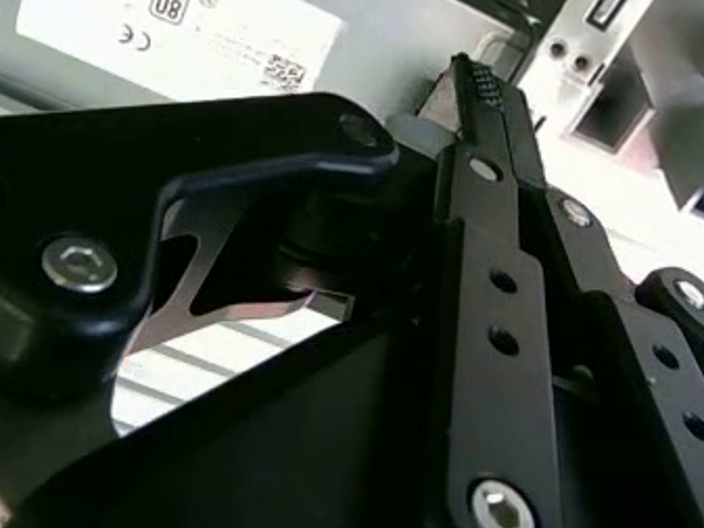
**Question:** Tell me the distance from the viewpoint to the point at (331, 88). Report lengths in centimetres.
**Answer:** about 22.0 centimetres

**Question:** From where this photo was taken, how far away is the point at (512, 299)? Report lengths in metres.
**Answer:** about 0.091 metres

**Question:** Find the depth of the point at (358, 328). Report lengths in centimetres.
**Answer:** about 9.0 centimetres

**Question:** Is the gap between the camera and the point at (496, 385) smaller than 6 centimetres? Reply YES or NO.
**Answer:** NO

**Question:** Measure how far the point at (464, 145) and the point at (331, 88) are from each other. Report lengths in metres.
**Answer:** about 0.100 metres

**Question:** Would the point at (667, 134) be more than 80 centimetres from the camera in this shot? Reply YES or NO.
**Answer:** NO

